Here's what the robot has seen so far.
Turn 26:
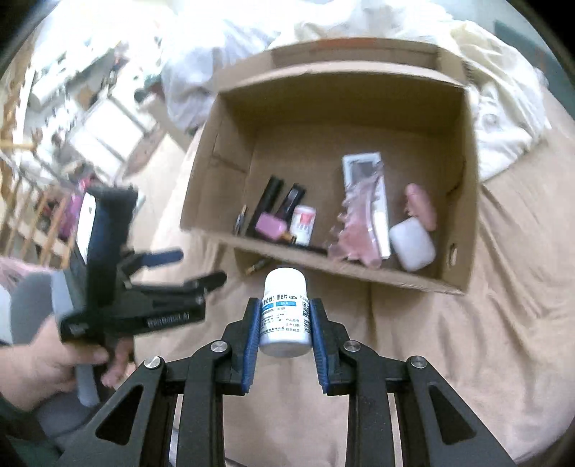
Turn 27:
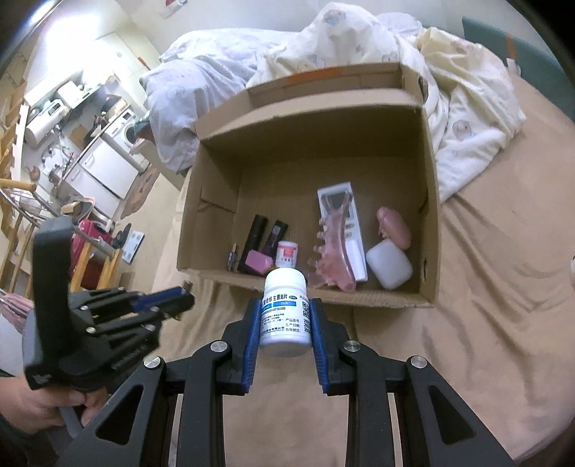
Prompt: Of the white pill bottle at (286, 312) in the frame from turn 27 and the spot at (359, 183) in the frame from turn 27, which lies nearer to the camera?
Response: The white pill bottle at (286, 312) in the frame from turn 27 is closer.

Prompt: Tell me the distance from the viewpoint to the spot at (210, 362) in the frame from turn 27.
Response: It's about 69 mm away.

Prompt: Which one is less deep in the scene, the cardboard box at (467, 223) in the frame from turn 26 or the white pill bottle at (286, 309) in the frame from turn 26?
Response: The white pill bottle is nearer the lens.

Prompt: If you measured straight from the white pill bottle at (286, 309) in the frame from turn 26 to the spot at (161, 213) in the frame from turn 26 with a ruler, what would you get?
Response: About 1373 mm, straight-line.

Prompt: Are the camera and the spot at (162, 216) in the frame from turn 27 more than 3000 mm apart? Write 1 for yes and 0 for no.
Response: 0

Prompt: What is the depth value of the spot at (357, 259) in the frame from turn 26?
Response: The camera is 191 mm from the spot at (357, 259) in the frame from turn 26.

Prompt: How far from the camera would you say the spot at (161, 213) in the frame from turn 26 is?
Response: Approximately 1210 mm.

